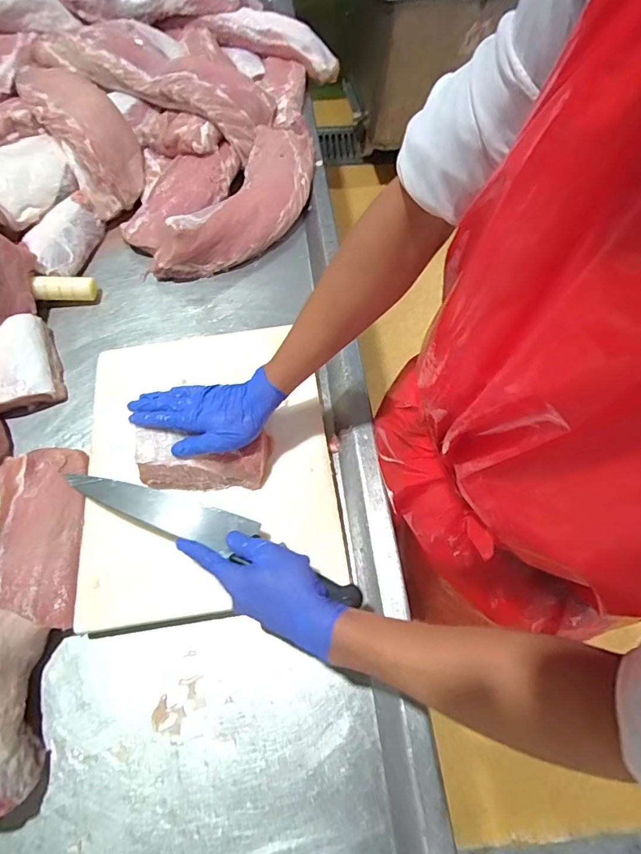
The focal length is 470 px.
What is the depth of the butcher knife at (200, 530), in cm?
52.3
